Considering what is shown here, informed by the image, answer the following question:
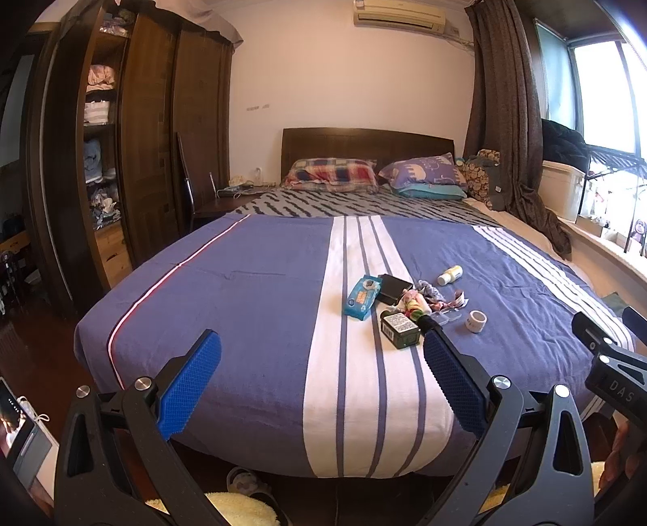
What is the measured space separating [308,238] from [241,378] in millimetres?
548

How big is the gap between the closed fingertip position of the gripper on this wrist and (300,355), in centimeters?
23.1

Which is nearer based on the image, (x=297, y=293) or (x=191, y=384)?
(x=191, y=384)

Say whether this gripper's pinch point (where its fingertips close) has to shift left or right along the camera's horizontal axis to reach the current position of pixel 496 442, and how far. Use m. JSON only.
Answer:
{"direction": "right", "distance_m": 0.045}

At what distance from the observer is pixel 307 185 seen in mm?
1634

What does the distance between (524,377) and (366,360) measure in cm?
25.8

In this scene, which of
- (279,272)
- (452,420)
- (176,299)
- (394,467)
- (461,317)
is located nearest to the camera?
(452,420)

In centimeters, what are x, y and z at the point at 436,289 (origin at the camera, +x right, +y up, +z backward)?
(23.1, -5.9, -47.5)

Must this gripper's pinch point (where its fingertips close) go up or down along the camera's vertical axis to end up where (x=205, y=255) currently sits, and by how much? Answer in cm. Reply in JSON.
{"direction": "up", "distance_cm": 5.1}

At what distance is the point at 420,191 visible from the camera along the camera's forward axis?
1.551 m

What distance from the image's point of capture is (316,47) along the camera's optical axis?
1559 millimetres

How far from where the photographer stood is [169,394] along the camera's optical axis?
0.063 metres

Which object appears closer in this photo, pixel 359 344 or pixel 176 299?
pixel 359 344

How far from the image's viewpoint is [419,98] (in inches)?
65.39

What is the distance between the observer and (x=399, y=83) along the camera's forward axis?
1628mm

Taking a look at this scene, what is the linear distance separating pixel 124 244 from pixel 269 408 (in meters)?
1.404

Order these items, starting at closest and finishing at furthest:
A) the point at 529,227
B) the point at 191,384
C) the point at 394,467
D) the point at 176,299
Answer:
the point at 191,384
the point at 394,467
the point at 176,299
the point at 529,227

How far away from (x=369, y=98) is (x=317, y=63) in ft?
1.829

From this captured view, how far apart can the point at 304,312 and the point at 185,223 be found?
5.010ft

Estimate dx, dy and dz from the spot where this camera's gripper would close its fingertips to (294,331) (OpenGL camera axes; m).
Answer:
(-0.049, -0.077, -0.253)

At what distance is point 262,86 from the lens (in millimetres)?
1757

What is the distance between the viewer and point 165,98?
1105 millimetres

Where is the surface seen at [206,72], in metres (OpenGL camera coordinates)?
(-0.955, 1.517, -1.400)

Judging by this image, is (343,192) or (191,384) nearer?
(191,384)

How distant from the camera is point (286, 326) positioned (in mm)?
395

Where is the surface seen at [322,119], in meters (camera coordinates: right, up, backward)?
(-0.020, 1.177, -1.846)

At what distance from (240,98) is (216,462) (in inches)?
96.18
